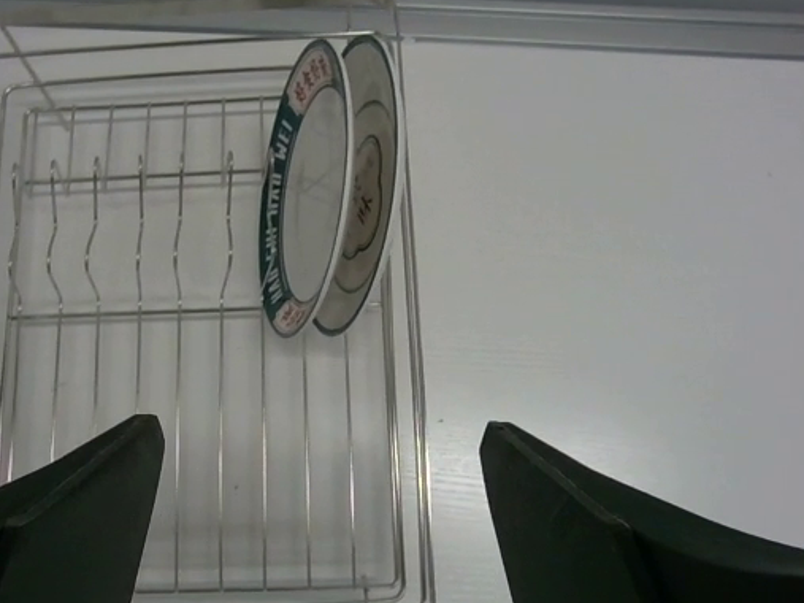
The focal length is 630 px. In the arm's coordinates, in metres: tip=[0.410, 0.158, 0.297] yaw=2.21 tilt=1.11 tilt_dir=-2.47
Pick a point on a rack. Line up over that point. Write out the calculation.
Rack: pixel (175, 435)
Where the gripper would land: (352, 482)
Error right in the picture ≈ -0.127 m
Error up in the picture ≈ 0.035 m
Picture right, in the arm's axes = (cos(yaw), sin(yaw)) = (cos(2.21), sin(2.21)) = (-0.597, 0.803)
Picture up, in the arm's axes = (-sin(yaw), cos(yaw)) = (-0.803, -0.597)
Move = error right * picture right + error up * picture up = -0.127 * (-0.597, 0.803) + 0.035 * (-0.803, -0.597) = (0.048, -0.123) m
Target = tip + move = (0.410, 0.158) + (0.048, -0.123) = (0.458, 0.035) m
Length of the move = sqrt(0.048^2 + (-0.123)^2) = 0.132 m
Lined up already (within 0.02 m)? 0.132 >= 0.02, so no
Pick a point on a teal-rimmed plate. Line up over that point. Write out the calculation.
Teal-rimmed plate: pixel (294, 195)
Where the gripper would land: (352, 482)
Error right in the picture ≈ -0.036 m
Error up in the picture ≈ 0.195 m
Picture right, in the arm's axes = (cos(yaw), sin(yaw)) = (cos(2.21), sin(2.21)) = (-0.597, 0.803)
Picture up, in the arm's axes = (-sin(yaw), cos(yaw)) = (-0.803, -0.597)
Move = error right * picture right + error up * picture up = -0.036 * (-0.597, 0.803) + 0.195 * (-0.803, -0.597) = (-0.135, -0.145) m
Target = tip + move = (0.410, 0.158) + (-0.135, -0.145) = (0.275, 0.013) m
Length of the move = sqrt((-0.135)^2 + (-0.145)^2) = 0.198 m
Lined up already (within 0.02 m)? 0.198 >= 0.02, so no
